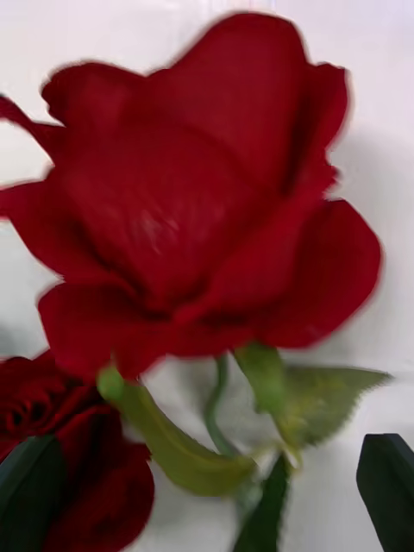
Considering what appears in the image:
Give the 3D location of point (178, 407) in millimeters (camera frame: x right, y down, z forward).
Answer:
(-10, 55, 142)

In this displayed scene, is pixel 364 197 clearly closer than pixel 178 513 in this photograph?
Yes

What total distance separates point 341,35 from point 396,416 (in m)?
0.127

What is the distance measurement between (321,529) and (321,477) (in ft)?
0.075

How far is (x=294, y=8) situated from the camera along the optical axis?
0.348 ft

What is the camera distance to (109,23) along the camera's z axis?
0.408 ft

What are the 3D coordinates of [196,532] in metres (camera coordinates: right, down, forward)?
(-0.003, 0.114, 0.149)

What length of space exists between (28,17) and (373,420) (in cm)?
20.1

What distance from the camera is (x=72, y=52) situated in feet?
0.428

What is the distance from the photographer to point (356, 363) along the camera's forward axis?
0.119 m

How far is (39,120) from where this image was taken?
139 millimetres

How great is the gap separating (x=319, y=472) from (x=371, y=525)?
0.027 m

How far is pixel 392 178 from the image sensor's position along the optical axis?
10.7 centimetres

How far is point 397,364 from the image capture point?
0.115 meters

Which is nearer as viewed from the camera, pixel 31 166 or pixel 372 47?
pixel 372 47

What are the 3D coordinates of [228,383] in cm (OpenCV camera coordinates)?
(1.0, 4.2, 13.3)

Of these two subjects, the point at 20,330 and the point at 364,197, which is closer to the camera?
the point at 364,197

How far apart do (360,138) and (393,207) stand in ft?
0.081

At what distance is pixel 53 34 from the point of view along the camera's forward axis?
132 mm

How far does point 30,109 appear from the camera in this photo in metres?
0.139
